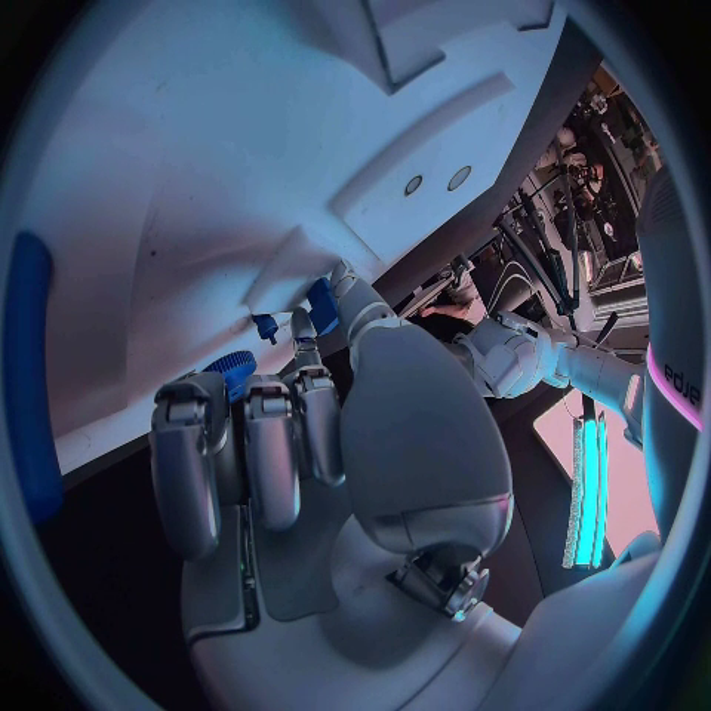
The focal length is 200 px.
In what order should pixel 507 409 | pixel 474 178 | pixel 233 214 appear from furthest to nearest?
1. pixel 507 409
2. pixel 474 178
3. pixel 233 214

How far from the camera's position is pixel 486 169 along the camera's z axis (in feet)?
0.386

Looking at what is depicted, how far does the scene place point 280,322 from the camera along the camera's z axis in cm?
16.6

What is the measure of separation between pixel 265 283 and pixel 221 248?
0.035 m

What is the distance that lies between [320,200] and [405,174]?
0.146ft

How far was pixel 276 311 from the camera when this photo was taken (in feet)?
0.424

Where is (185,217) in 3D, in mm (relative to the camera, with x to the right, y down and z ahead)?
(-52, -35, 45)

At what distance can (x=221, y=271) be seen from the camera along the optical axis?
0.249 feet

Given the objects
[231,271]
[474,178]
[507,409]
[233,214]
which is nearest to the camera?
[233,214]

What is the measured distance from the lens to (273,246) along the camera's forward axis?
0.087 m

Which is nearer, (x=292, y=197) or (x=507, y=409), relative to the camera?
(x=292, y=197)

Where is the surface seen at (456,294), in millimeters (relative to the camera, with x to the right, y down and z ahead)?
(930, -422, 1552)

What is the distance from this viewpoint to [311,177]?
0.067 metres

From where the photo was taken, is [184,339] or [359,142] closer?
[359,142]

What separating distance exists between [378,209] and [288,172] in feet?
0.187

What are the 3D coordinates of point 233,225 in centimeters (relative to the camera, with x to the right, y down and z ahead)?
(-4.4, -3.9, 6.2)

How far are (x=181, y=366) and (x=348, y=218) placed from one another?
130 millimetres

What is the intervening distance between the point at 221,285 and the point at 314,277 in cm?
6.0

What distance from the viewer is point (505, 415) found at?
2.223 m

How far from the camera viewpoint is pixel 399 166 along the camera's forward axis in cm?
7.7

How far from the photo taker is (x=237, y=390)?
156mm

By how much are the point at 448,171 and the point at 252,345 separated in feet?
0.611

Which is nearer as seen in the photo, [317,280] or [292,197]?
[292,197]
